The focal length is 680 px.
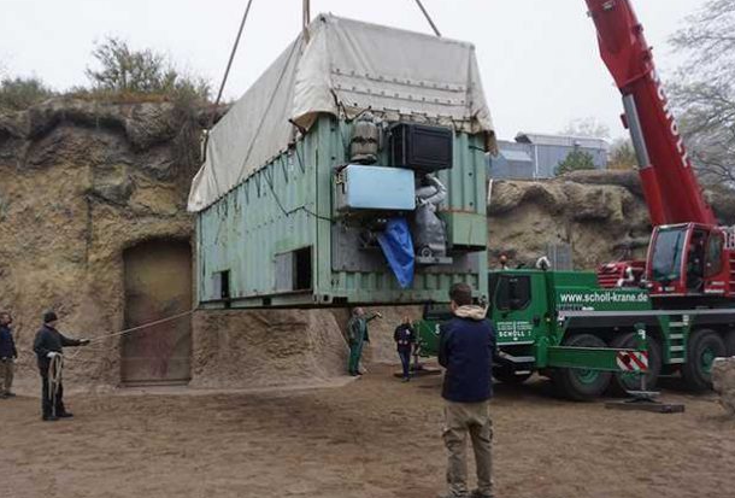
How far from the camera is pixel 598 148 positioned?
29.1m

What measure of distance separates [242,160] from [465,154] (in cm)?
351

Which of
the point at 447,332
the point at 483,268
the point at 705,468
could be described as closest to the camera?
the point at 447,332

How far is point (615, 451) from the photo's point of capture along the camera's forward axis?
767cm

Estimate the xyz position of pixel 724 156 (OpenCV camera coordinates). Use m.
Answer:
(12.93, -3.36, 25.02)

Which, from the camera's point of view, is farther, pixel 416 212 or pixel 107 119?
pixel 107 119

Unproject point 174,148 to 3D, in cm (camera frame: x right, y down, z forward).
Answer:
(-429, -222, 1515)

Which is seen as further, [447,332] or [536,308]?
[536,308]

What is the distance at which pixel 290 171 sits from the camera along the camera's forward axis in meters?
7.88

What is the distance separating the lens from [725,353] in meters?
13.3

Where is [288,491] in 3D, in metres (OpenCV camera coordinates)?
(-0.70, 2.14, 6.01)

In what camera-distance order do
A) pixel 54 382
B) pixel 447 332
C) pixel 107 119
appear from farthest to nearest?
pixel 107 119 > pixel 54 382 > pixel 447 332

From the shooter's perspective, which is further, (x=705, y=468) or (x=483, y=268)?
(x=483, y=268)

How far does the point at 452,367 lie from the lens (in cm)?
555

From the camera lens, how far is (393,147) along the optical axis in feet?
23.4

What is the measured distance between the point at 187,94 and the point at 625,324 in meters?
10.8

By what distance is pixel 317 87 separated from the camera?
718cm

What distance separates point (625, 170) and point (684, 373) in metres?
12.1

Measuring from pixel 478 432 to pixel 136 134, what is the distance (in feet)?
38.3

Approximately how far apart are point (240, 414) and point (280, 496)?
4.98m

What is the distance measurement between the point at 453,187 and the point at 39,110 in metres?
10.6

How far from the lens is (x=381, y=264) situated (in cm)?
748

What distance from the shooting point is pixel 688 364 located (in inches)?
502
